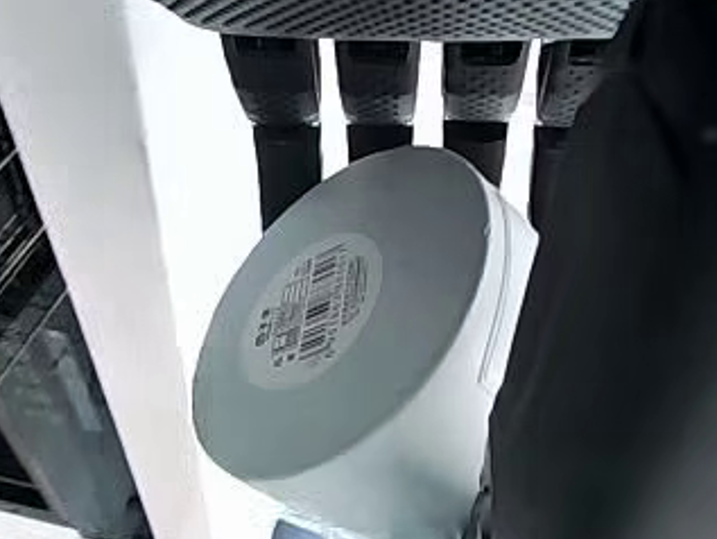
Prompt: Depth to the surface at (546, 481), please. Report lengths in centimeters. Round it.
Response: approx. 6 centimetres

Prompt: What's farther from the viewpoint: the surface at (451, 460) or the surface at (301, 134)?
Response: the surface at (301, 134)

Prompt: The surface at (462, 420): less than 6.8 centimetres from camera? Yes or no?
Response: no

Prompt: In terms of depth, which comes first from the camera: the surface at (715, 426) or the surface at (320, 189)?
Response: the surface at (715, 426)

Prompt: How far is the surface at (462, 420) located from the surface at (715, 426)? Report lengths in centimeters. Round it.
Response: approx. 6 centimetres

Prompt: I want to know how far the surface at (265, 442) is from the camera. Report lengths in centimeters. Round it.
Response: approx. 11 centimetres

